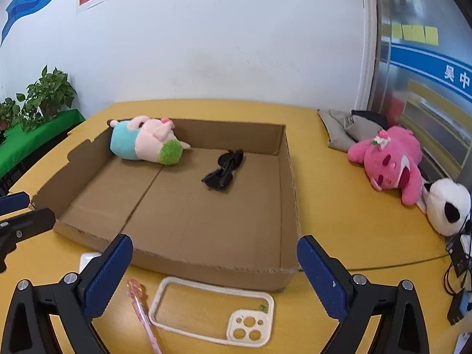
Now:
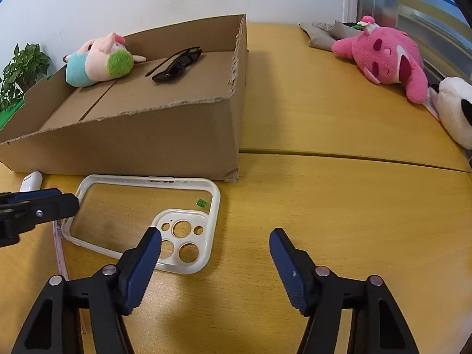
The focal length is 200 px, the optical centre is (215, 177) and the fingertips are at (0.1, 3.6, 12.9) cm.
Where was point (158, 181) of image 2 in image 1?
[228, 290]
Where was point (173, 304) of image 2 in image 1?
out of view
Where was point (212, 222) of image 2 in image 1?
[269, 318]
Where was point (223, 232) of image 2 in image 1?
[277, 323]
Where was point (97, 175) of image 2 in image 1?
[175, 278]
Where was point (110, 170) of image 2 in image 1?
[185, 275]
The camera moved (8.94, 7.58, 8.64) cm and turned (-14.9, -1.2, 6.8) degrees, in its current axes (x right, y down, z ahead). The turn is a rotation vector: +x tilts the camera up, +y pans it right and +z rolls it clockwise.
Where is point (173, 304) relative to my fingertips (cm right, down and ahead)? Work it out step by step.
Match in image 1: out of view, so can't triangulate
Estimated depth: about 11.5 cm
Right of the camera: about -2.9 cm
Down from the camera: about 8.7 cm
Offset = (right, down, depth) - fingertips = (-2.9, 8.7, 11.5) - (0.1, 3.6, 12.9) = (-3.0, 5.1, -1.4) cm
Would closing now pinch that exact spot? no
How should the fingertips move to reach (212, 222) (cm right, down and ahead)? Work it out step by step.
Match in image 1: (269, 318)
Lens distortion: too large to triangulate
Estimated depth: about 14.1 cm
Right of the camera = (x - centre x) * depth / focal length = (212 - 215) * 14.1 / 200 = -0.2 cm
Down from the camera = (y - centre y) * depth / focal length = (222 - 177) * 14.1 / 200 = 3.2 cm
Offset = (right, down, depth) - fingertips = (-0.2, 3.2, 14.1) - (0.1, 3.6, 12.9) = (-0.3, -0.4, 1.2) cm
Would closing now pinch that exact spot? maybe
